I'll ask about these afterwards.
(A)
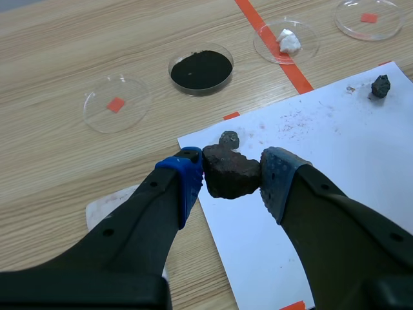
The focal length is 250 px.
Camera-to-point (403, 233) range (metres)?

0.074 meters.

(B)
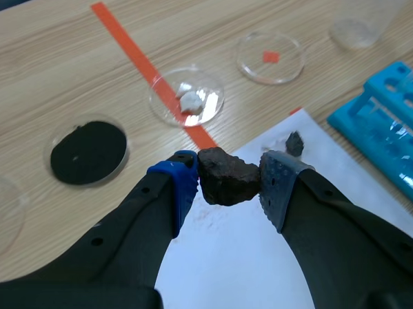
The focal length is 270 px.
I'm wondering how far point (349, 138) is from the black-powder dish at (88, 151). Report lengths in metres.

0.289 meters.

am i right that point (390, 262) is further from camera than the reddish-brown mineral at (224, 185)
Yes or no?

No.

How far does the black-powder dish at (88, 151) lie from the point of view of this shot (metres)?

0.294 meters.

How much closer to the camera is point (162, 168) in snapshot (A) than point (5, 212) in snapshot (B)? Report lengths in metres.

0.149 meters.

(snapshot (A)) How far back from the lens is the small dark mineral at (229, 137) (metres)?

0.279 meters.

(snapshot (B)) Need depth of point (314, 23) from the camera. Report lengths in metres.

0.407 meters.

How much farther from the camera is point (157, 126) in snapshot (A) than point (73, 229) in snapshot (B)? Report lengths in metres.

0.058 meters.

